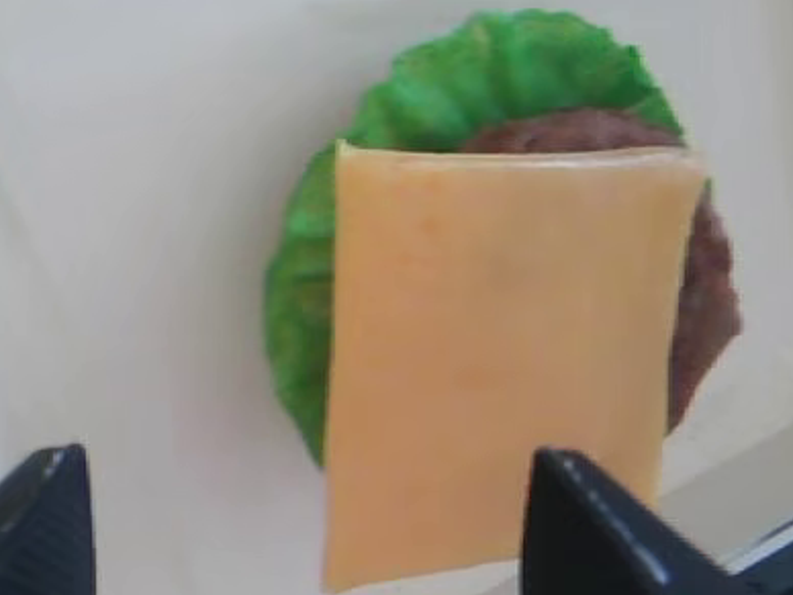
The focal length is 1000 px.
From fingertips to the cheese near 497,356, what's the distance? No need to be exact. 8 cm
